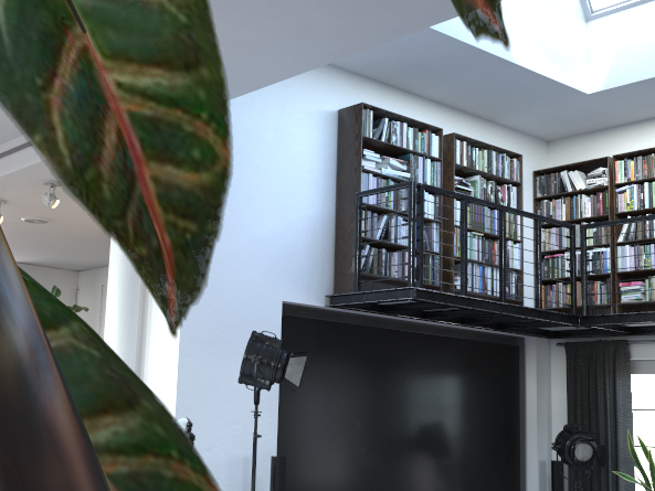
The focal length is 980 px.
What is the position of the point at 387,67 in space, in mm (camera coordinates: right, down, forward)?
(511, -1539, 8527)

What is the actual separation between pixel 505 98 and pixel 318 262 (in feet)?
8.41

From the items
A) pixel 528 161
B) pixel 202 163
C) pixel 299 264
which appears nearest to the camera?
pixel 202 163

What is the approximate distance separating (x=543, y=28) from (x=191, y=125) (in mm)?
8335

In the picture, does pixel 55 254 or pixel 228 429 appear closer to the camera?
pixel 228 429

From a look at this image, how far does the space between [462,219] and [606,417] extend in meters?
2.87

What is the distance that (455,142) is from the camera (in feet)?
30.0

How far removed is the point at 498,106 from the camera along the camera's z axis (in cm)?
950

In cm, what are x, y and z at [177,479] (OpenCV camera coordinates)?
(-9, 13, 55)

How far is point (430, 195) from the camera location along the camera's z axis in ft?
28.7

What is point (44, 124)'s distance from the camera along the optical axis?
3.01ft

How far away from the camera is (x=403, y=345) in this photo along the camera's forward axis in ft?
29.2

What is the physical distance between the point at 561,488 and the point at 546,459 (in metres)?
0.35

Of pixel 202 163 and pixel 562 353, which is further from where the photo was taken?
pixel 562 353

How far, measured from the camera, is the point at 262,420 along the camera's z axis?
7.53 metres

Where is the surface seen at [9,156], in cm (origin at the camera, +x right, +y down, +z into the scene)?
(-281, -79, 846)

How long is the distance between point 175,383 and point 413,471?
2.76 m

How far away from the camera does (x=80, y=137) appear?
92cm

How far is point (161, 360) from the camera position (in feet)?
23.6

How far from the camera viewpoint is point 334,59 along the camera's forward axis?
6435mm

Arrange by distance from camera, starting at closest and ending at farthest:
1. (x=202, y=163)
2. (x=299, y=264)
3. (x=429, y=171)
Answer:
1. (x=202, y=163)
2. (x=299, y=264)
3. (x=429, y=171)

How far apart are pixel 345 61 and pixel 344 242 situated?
156 cm

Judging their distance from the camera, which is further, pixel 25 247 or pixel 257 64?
pixel 25 247
